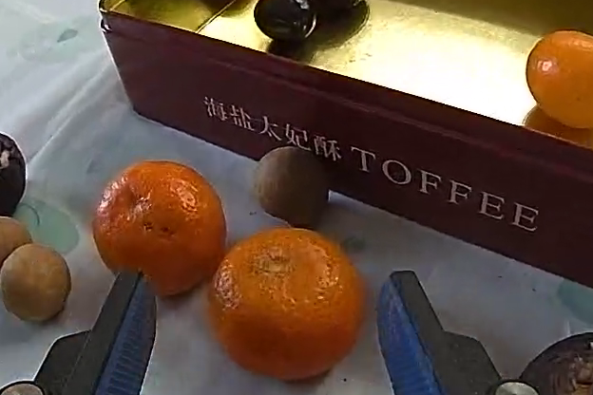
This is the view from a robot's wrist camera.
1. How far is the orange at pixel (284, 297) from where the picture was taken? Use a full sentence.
The z-distance from the camera to the orange at pixel (284, 297) is 13.9cm.
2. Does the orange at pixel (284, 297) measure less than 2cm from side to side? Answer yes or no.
No.
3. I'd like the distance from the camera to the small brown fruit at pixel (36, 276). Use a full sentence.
As far as I can tell, the small brown fruit at pixel (36, 276) is 17.0cm from the camera.
